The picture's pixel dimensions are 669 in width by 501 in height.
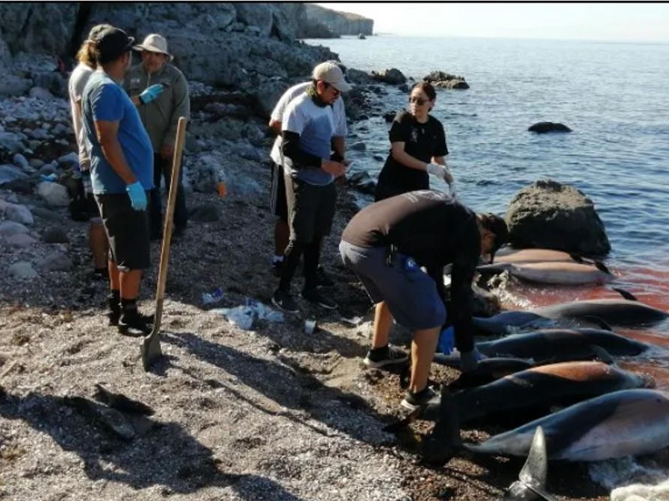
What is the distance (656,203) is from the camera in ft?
50.4

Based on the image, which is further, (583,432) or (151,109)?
(151,109)

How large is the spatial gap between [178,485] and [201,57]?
22476 mm

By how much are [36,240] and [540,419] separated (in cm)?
556

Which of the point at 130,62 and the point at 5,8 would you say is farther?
the point at 5,8

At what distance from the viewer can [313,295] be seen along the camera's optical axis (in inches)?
288

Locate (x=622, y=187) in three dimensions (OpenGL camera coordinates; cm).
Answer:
(680, 149, -1706)

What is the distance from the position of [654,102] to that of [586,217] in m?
28.5

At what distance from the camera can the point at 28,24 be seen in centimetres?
2208

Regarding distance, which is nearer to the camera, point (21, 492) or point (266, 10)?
point (21, 492)

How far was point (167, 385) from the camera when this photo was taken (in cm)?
524

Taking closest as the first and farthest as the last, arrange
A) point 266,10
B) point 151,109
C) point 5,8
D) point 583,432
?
point 583,432
point 151,109
point 5,8
point 266,10

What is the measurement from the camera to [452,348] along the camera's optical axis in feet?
21.2

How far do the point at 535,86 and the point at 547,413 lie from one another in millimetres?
43398

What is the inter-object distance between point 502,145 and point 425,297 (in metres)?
19.0

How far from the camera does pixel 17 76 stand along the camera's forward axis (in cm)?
1811

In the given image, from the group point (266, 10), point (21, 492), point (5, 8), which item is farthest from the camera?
point (266, 10)

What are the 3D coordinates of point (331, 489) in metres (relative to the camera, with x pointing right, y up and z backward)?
(-0.02, -1.45, -4.39)

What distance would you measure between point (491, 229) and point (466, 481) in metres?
2.29

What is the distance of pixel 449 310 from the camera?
5258 millimetres

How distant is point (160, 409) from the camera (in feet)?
16.2

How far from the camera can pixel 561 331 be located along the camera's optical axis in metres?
7.14

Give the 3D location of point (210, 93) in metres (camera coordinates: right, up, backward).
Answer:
(-3.82, 4.85, -22.43)
